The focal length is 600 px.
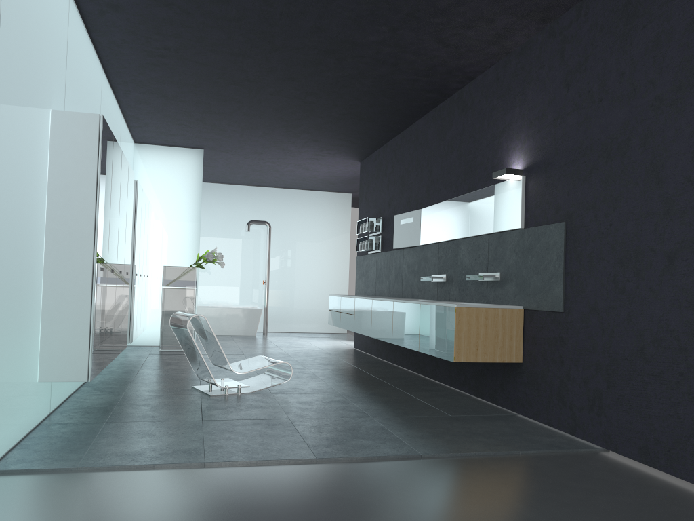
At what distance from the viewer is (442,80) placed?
24.2ft

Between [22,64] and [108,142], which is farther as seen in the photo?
[108,142]

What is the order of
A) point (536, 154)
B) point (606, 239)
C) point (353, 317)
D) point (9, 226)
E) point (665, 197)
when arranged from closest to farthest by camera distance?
1. point (9, 226)
2. point (665, 197)
3. point (606, 239)
4. point (536, 154)
5. point (353, 317)

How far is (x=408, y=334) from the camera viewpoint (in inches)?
276

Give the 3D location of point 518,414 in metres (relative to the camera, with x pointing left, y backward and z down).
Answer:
(-1.72, -6.03, 1.41)

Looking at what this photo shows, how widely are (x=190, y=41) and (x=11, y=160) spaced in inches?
122

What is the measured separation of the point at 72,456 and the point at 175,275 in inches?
265

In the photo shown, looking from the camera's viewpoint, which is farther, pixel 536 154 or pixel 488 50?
pixel 488 50

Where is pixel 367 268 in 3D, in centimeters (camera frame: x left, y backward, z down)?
(-39, -1138, -10)

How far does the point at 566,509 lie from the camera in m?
3.43

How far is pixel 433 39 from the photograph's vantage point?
6.17 m

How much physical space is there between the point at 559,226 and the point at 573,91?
120 cm

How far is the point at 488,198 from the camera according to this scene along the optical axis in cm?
673

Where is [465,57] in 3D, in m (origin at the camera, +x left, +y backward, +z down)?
(-1.30, -6.62, -2.38)

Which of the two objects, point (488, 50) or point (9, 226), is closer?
point (9, 226)

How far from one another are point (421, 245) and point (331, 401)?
320 centimetres

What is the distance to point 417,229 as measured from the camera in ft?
29.0

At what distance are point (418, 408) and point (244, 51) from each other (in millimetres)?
4307

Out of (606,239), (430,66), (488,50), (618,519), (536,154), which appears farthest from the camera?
(430,66)

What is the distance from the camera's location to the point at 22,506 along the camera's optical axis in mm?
3192

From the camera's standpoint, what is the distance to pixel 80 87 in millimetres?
6049

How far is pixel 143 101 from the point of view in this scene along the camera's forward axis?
8.64m

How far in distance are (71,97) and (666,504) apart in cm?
581
